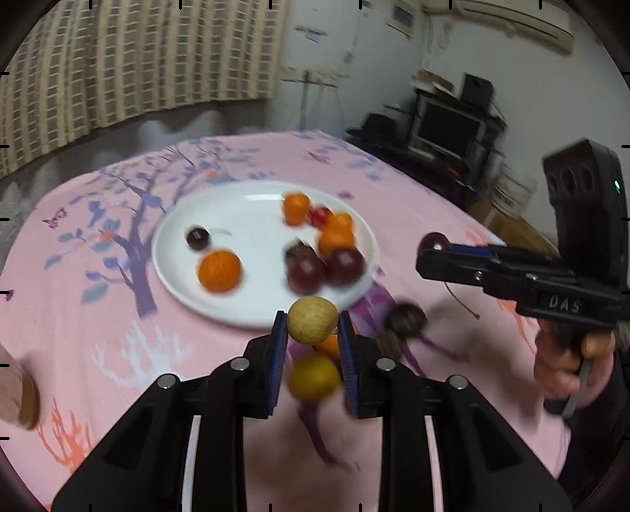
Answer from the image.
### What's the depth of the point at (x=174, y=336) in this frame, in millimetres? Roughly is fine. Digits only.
185

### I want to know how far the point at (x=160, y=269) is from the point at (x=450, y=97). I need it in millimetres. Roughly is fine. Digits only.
1591

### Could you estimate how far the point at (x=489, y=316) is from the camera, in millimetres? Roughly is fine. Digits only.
242

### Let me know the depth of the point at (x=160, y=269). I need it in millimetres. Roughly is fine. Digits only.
193

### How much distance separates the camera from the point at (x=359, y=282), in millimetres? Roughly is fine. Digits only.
225

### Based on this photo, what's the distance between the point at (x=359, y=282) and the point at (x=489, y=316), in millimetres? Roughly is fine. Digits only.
190

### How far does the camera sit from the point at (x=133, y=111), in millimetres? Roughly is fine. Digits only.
572

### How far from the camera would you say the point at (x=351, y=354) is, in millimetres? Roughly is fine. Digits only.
87

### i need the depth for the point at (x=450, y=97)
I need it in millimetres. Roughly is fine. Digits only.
1017

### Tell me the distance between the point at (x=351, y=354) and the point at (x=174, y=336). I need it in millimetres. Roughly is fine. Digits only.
172

